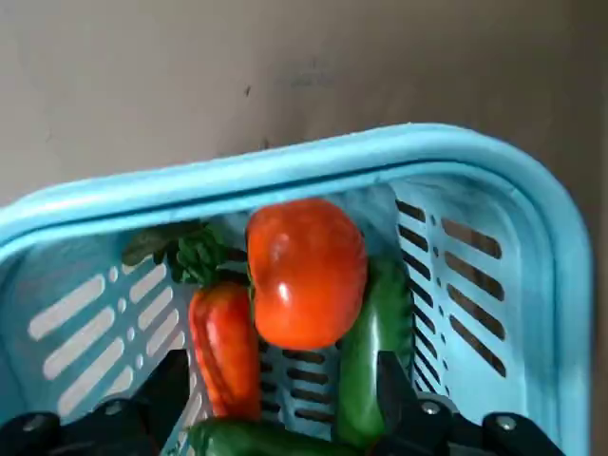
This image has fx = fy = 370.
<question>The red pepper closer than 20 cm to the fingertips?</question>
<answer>yes</answer>
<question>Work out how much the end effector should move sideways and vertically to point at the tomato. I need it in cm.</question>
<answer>0.9 to the right, 2.7 up</answer>
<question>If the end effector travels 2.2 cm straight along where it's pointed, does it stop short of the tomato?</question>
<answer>yes</answer>
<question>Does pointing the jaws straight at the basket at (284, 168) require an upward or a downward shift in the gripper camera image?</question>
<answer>up</answer>
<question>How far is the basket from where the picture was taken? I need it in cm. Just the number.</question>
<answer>9.8</answer>
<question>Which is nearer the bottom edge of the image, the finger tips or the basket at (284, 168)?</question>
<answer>the finger tips</answer>
